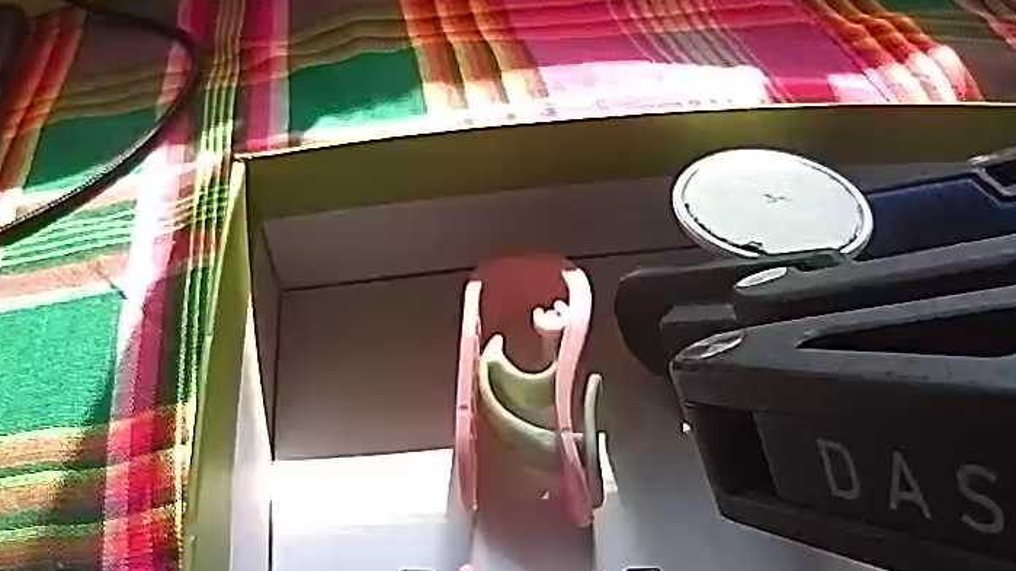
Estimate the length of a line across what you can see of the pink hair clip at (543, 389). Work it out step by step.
True size ≈ 2.3 cm
Edges: (457, 389), (599, 389)
Size in pixels = 599 - 457 = 142 px
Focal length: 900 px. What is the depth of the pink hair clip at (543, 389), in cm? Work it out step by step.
Depth = focal length · true size / size in pixels = 900 · 2.3 / 142 = 14.6 cm
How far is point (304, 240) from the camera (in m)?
0.166
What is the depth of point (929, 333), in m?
0.069
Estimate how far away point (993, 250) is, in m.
0.080
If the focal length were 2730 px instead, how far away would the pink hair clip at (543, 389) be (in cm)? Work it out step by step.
Depth = focal length · true size / size in pixels = 2730 · 2.3 / 142 = 44.2 cm
